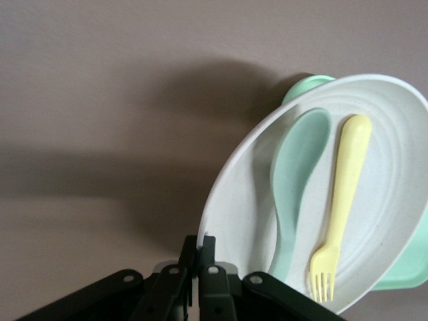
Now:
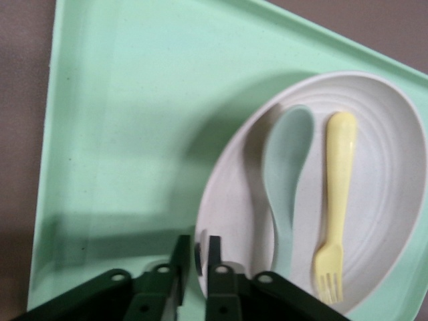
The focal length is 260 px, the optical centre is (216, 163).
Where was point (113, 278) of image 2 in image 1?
on the gripper
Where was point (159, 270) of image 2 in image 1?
on the gripper
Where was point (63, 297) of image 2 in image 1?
on the gripper
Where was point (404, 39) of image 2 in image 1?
out of view
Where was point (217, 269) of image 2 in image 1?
on the gripper
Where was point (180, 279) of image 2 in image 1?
on the gripper
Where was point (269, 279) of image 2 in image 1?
on the gripper
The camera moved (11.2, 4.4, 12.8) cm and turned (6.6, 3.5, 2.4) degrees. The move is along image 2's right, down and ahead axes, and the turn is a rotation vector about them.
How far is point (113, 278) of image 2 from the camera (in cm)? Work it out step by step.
Match in image 1: it moves with the camera, so can't triangulate
Depth by eye ~ 11.1 cm
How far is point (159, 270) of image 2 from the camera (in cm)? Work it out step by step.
Match in image 1: it moves with the camera, so can't triangulate
Depth by eye ~ 12.0 cm
